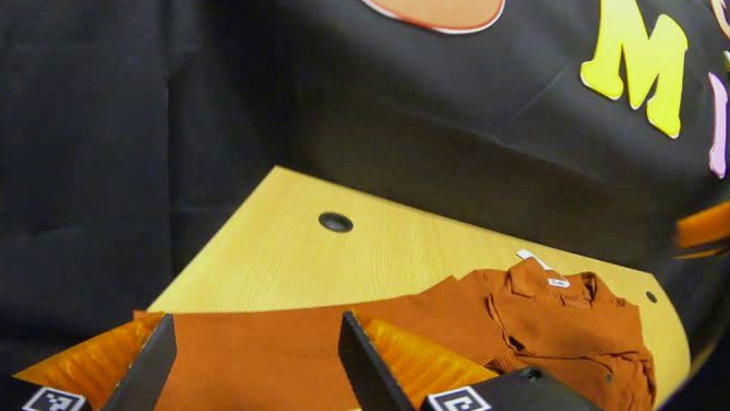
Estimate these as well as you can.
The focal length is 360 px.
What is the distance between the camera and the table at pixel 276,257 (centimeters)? approximately 39.7cm
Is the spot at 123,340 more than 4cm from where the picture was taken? yes
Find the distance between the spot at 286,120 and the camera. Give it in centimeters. approximately 55.9cm
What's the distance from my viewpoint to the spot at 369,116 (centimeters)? approximately 54.3cm
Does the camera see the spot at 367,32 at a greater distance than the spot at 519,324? yes
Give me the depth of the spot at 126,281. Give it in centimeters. approximately 52.1cm
